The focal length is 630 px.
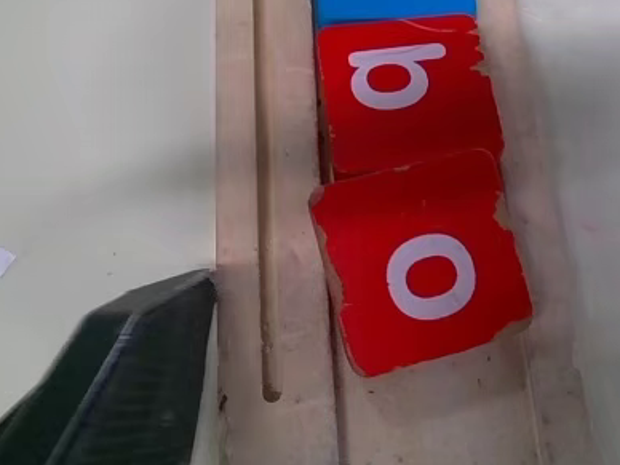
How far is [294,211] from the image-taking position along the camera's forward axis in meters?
0.111

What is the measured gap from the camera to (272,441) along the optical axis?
0.097 meters

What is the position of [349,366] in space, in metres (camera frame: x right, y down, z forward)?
(0.006, 0.021, 0.100)

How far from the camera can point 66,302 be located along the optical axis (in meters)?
0.110

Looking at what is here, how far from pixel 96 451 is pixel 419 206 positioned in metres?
0.059

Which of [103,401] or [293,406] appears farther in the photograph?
[293,406]

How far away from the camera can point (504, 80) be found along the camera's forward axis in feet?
0.397

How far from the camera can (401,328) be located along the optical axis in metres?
0.095

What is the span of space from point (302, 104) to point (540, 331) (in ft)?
0.194

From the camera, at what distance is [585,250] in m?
0.109

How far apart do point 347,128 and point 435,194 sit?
2.0 cm

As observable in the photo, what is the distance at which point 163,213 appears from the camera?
0.114m

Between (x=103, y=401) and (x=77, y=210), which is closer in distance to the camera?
(x=103, y=401)

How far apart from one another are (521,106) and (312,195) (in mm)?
46

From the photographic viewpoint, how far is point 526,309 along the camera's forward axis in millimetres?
94

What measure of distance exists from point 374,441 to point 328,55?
0.068 meters

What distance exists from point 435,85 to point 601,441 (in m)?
0.067

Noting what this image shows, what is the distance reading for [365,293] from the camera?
97 mm

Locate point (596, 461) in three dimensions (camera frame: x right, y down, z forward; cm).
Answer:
(4.5, 3.6, 9.5)

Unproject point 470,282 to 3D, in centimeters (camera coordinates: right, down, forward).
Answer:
(2.5, 0.8, 9.6)

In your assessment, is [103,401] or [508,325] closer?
[103,401]
